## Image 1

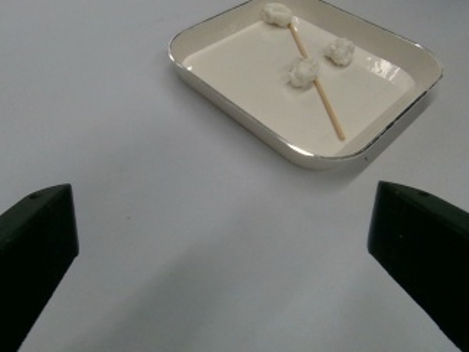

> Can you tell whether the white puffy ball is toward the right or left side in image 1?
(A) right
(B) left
A
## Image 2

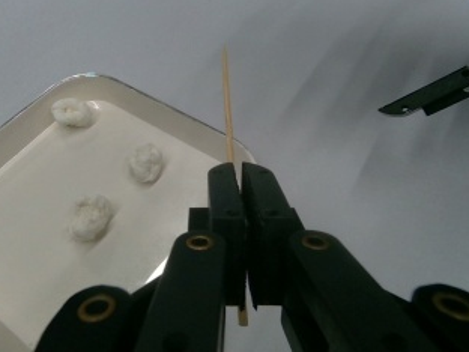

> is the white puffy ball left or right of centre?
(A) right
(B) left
B
